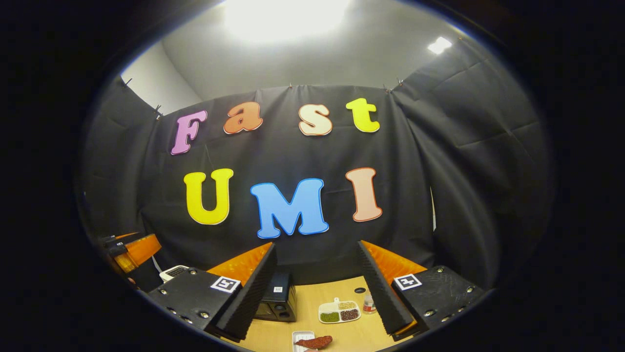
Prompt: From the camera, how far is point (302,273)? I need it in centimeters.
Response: 66.6 centimeters

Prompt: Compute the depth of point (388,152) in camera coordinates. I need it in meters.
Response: 0.818 meters

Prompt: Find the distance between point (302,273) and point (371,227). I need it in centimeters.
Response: 45.0 centimeters

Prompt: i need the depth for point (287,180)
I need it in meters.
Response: 0.746 meters

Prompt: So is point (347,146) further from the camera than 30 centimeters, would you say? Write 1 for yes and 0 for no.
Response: 1

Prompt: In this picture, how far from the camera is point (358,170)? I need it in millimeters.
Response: 790 millimeters

